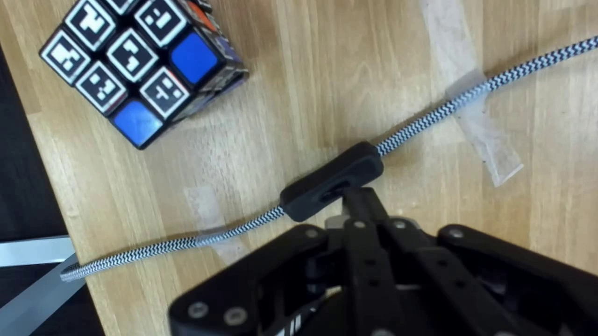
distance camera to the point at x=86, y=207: 0.212 m
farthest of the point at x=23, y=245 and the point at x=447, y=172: the point at x=23, y=245
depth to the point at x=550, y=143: 0.182 m
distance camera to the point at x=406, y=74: 0.175 m
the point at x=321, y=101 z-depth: 0.182 m
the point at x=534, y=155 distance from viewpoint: 0.184 m
